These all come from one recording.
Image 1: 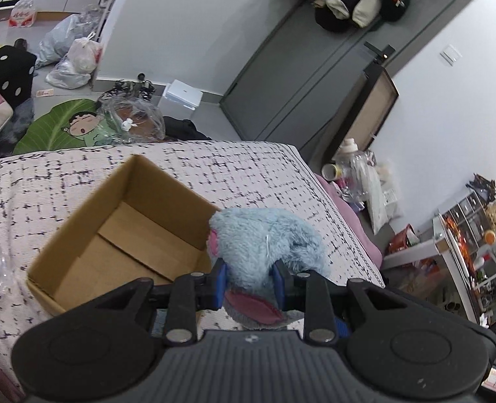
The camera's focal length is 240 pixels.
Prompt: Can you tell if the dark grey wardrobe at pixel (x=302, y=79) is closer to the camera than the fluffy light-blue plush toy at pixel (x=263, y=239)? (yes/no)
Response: no

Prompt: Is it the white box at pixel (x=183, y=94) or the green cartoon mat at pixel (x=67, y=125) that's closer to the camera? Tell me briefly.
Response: That would be the green cartoon mat.

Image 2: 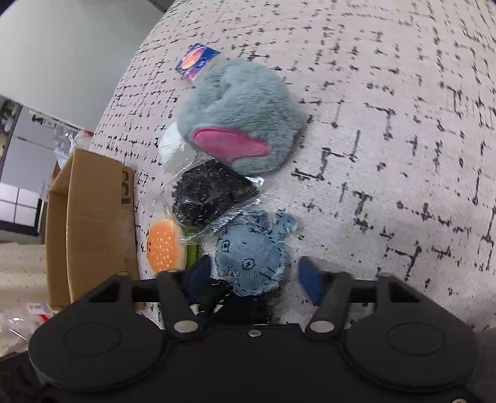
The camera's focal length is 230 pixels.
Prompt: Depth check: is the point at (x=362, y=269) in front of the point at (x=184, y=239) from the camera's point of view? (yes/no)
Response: yes

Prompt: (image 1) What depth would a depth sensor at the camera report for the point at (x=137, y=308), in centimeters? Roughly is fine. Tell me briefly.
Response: That's 7 cm.

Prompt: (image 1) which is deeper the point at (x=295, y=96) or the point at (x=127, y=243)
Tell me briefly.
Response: That's the point at (x=295, y=96).

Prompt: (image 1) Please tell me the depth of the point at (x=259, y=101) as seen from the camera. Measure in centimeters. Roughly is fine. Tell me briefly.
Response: It's roughly 142 cm from the lens.

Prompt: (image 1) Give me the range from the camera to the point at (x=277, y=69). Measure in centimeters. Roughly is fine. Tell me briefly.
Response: Close to 130 cm.

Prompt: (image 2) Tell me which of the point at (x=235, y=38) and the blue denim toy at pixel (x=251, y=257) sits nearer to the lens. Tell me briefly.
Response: The blue denim toy at pixel (x=251, y=257).

